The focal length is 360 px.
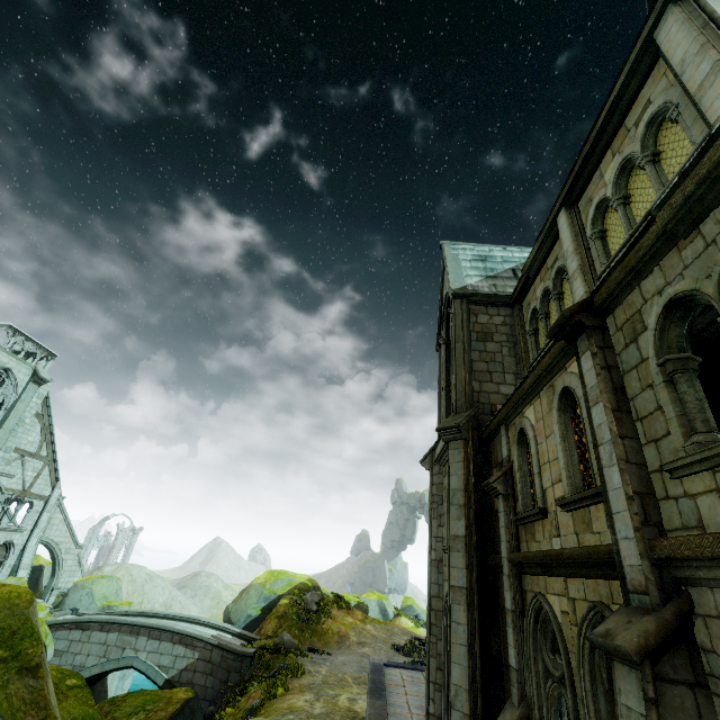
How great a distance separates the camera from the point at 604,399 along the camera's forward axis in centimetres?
500

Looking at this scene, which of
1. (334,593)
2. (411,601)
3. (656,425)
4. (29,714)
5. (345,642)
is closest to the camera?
(656,425)

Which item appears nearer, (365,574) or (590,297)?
(590,297)

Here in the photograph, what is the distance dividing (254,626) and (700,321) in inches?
1127

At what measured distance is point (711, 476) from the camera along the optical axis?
362 centimetres

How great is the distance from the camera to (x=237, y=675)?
17.7 metres

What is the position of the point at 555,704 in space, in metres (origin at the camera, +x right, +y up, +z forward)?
(3.51, -6.19, 6.46)

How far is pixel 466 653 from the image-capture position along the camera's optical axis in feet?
28.3

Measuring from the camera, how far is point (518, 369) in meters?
12.8

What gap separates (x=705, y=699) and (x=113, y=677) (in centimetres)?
3071

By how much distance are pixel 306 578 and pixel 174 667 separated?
1164 cm

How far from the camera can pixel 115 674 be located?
2220 centimetres

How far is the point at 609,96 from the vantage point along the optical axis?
26.2ft

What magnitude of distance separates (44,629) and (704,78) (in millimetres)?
31227

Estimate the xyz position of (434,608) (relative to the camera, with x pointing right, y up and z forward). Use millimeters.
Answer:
(2552, -8463, 12281)

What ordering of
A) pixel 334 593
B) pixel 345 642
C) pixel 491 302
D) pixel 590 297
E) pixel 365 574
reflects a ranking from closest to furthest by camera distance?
pixel 590 297 → pixel 491 302 → pixel 345 642 → pixel 334 593 → pixel 365 574

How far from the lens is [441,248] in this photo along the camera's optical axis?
18.7 m

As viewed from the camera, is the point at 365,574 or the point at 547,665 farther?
the point at 365,574

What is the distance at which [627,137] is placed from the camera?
785 cm

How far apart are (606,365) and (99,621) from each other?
2596 centimetres

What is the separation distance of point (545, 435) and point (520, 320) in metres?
6.90

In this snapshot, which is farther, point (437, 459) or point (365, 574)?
point (365, 574)

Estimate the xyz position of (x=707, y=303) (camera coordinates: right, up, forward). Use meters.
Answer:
(3.86, 0.63, 4.01)
